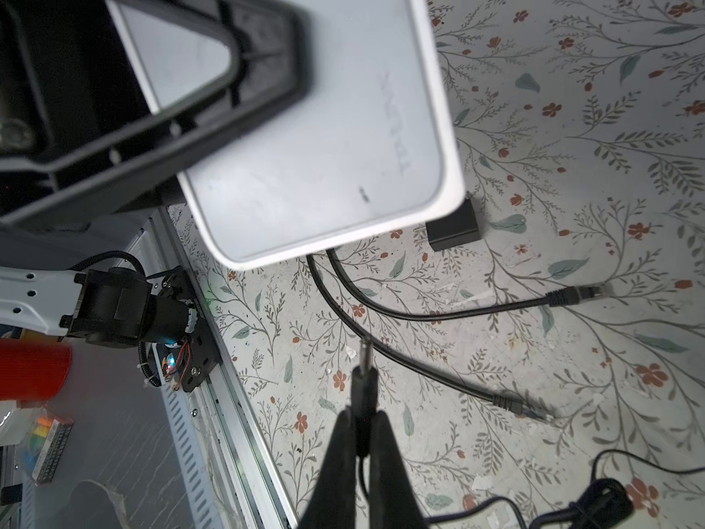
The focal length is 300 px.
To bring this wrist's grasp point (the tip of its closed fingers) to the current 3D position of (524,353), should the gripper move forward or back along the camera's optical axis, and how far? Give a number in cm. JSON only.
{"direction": "forward", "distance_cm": 15.6}

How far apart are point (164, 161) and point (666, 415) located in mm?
317

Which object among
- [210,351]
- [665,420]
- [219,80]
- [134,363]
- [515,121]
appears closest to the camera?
[219,80]

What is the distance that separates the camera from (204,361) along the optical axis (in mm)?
433

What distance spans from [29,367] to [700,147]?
0.994m

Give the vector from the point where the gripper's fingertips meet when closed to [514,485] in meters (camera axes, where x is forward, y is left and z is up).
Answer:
(0.135, -0.125, -0.113)

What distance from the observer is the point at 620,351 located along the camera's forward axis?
0.221m

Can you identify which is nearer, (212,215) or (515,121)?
(212,215)

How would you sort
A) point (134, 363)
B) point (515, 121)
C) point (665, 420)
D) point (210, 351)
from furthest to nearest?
point (134, 363)
point (210, 351)
point (515, 121)
point (665, 420)

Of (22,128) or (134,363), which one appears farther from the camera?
(134,363)

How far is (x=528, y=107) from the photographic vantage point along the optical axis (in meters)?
0.312

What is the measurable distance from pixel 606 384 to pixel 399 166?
0.263 metres

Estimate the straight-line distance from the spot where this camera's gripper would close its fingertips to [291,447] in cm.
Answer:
28.7

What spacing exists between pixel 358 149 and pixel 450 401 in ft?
0.865

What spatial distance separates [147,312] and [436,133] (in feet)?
1.558

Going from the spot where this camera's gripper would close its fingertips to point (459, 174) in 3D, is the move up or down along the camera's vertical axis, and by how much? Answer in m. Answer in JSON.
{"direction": "up", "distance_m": 0.066}

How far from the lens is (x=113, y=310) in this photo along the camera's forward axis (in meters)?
0.373

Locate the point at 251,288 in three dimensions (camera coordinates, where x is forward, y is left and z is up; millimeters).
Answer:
(443, 147, -33)

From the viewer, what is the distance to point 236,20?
6.1 cm

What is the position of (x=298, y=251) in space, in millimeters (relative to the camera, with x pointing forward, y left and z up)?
(77, 14, 3)

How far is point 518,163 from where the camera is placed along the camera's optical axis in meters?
0.301

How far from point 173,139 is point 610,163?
1.118 ft

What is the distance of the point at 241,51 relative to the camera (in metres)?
0.062

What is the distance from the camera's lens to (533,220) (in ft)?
0.911

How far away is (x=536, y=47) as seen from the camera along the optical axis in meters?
0.327

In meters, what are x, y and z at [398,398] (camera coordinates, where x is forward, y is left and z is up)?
(0.294, -0.045, -0.123)

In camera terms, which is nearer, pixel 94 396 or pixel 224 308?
pixel 224 308
